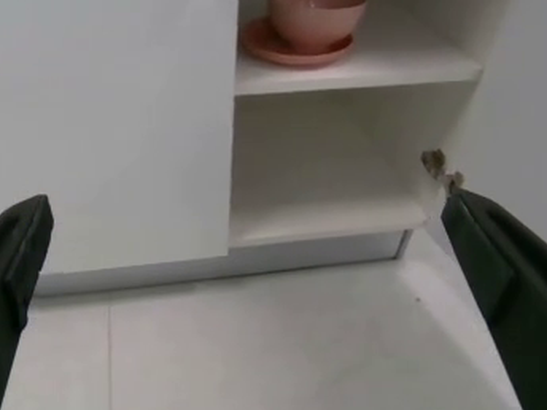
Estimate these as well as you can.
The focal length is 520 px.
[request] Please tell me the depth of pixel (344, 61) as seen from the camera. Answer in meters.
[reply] Around 0.786 m.
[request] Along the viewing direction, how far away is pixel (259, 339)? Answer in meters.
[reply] About 0.858 m from the camera.
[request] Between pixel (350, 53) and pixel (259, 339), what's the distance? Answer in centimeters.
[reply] Roughly 47.1 cm.
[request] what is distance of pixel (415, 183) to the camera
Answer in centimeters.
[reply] It's 97.1 cm away.
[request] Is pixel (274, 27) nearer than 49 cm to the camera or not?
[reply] Nope.
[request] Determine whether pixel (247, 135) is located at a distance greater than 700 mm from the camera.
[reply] Yep.
